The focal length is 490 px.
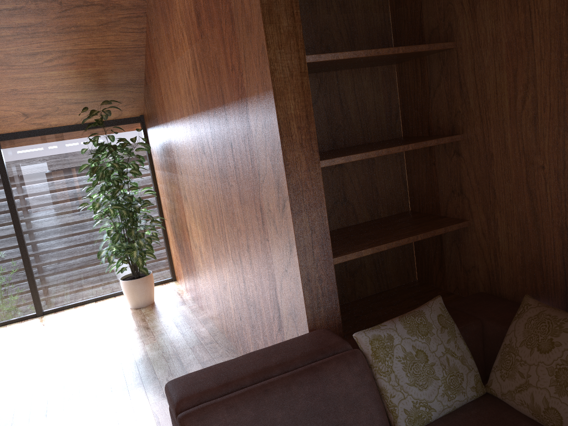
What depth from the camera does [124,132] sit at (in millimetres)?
4367

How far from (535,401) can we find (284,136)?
117cm

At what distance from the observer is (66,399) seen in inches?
107

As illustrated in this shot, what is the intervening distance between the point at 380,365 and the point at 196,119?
1736 millimetres

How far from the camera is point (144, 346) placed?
328 centimetres

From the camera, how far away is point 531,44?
5.61 ft

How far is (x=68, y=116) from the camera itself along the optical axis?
13.3 ft

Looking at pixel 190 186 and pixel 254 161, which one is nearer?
pixel 254 161

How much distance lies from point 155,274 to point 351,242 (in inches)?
118

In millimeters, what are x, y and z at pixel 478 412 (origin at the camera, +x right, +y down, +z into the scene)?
(603, 636, 1586)

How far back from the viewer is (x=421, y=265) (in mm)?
2551

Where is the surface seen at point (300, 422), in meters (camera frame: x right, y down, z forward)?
(0.02, 0.61, 1.46)

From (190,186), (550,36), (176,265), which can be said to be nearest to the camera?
(550,36)

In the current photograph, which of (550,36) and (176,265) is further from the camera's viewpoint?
(176,265)

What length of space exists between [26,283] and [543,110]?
4093 mm

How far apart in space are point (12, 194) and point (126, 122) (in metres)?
1.10

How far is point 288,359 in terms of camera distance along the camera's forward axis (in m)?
1.62

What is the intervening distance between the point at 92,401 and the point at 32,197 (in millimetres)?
2166

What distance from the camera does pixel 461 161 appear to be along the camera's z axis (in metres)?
2.13

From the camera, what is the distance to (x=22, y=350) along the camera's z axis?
11.6 ft

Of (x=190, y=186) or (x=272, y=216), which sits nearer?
(x=272, y=216)

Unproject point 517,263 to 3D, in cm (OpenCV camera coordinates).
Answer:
(90, 19, 197)

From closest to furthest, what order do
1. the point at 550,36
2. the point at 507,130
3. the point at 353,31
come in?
the point at 550,36
the point at 507,130
the point at 353,31
